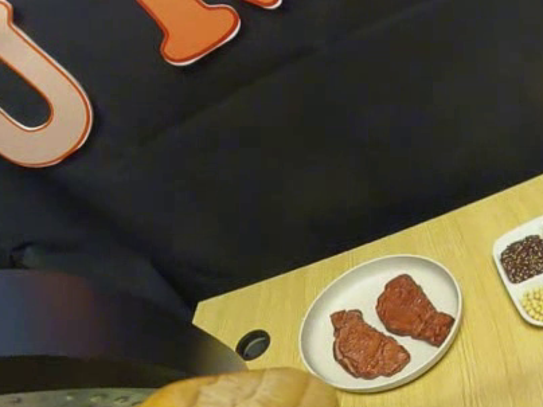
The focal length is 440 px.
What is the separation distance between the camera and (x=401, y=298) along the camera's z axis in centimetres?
52.3

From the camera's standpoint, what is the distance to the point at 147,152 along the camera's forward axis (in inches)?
24.76

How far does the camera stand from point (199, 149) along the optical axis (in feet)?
2.053

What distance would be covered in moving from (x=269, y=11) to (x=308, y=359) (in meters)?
0.488

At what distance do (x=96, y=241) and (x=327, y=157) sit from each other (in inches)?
18.03

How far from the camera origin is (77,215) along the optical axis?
720mm

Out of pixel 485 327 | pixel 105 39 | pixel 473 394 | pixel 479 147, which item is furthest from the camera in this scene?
pixel 479 147

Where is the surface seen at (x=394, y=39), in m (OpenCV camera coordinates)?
(0.171, -0.240, 0.510)

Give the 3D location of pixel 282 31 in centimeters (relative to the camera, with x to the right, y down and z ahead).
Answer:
(2.7, -24.8, 51.3)

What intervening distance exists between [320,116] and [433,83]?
17.0cm

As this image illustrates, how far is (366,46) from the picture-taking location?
1.702ft

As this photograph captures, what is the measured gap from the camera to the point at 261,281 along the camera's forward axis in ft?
2.604

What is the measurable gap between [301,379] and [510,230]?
21.44 inches

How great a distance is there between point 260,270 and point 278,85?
389mm

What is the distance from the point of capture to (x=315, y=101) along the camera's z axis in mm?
571

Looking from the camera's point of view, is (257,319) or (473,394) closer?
(473,394)

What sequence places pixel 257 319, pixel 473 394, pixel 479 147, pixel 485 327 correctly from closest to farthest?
pixel 473 394
pixel 485 327
pixel 479 147
pixel 257 319

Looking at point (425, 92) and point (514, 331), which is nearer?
point (514, 331)

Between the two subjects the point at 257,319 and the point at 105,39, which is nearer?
the point at 105,39

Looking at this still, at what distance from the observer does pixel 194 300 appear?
0.862 meters

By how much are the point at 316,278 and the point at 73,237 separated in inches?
18.01

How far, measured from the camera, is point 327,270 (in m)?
0.692

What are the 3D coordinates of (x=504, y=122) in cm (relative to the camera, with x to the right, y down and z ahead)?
(35.2, -14.1, 56.0)
